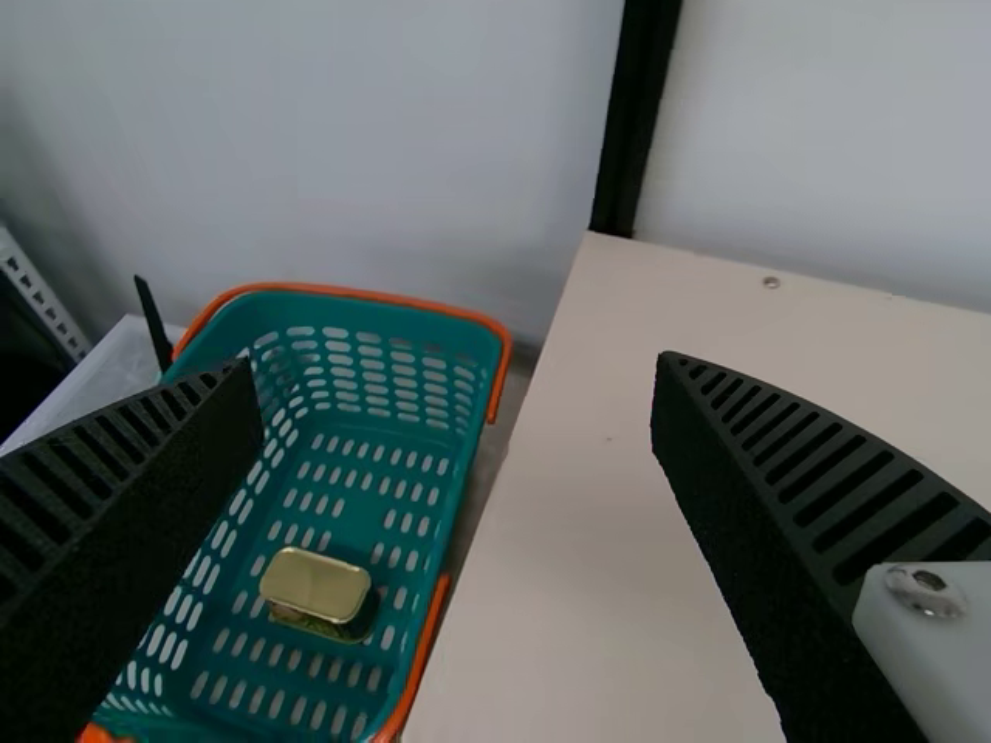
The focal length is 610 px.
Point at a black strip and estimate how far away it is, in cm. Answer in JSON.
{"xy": [648, 30], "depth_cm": 42.8}
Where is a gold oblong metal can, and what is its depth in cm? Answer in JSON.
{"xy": [318, 595], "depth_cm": 51.0}
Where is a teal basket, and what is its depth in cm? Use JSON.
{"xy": [377, 386], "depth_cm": 64.2}
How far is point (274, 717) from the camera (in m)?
0.50
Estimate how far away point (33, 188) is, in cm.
82.5
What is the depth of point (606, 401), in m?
0.43
